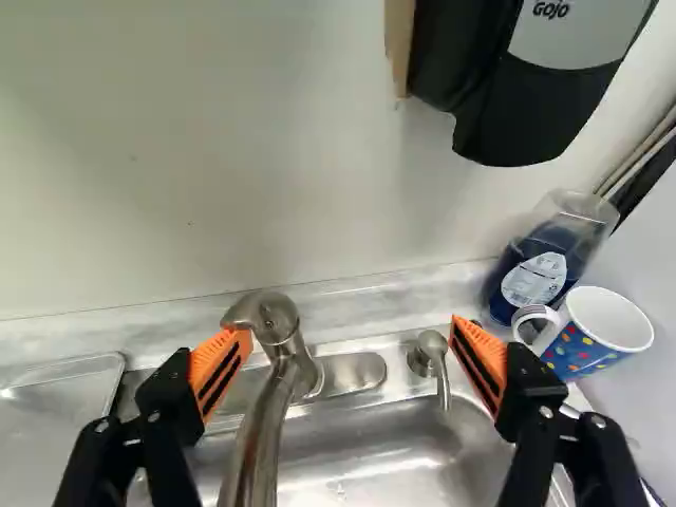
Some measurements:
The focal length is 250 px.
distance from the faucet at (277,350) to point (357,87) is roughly twenty-six centimetres
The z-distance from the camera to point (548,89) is fifteen centimetres.
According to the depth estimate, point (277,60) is nineteen centimetres from the camera.
